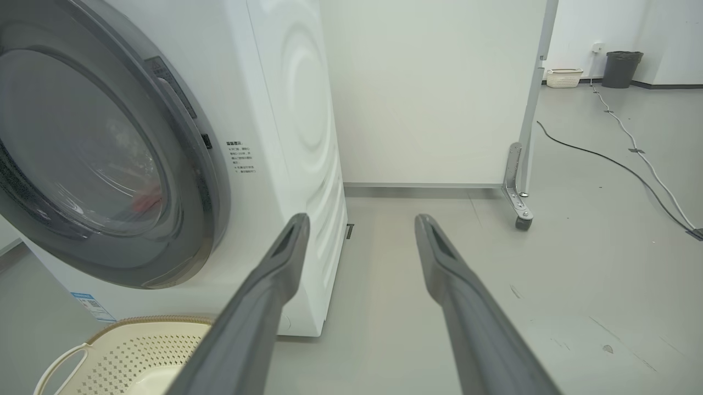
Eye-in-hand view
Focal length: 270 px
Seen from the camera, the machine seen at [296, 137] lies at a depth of 18 inches.
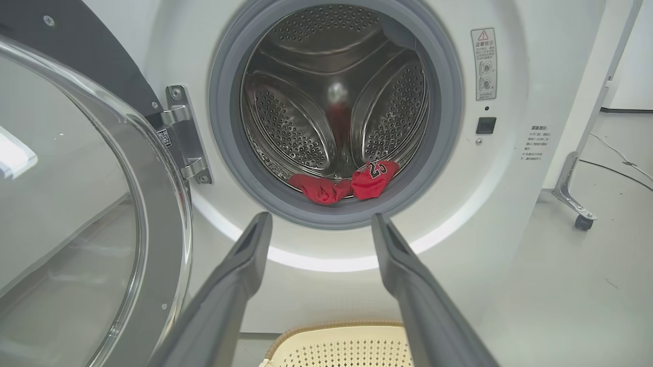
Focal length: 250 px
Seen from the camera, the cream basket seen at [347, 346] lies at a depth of 19 inches.
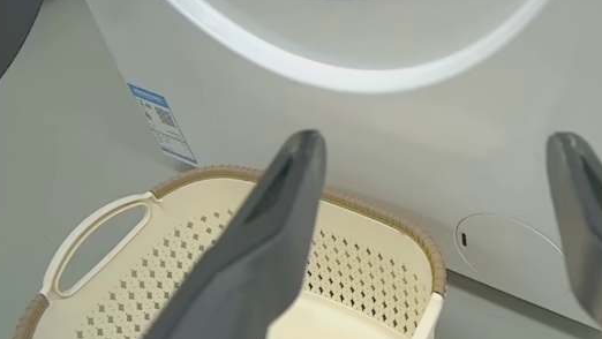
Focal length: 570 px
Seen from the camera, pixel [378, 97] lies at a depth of 17 inches.
